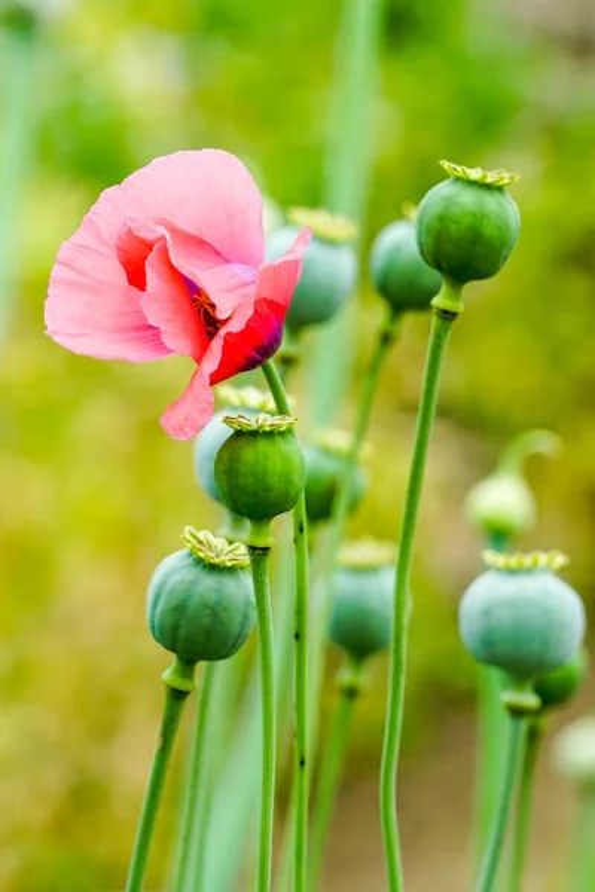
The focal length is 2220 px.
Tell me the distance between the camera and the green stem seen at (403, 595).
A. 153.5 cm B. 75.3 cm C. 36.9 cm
B. 75.3 cm
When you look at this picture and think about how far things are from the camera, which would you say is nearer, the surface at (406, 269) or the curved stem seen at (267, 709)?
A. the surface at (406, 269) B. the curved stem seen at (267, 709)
B. the curved stem seen at (267, 709)
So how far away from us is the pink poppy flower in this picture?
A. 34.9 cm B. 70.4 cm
B. 70.4 cm
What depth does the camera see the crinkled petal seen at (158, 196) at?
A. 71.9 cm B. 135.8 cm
A. 71.9 cm
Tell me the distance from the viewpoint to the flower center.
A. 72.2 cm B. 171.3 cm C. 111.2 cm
A. 72.2 cm
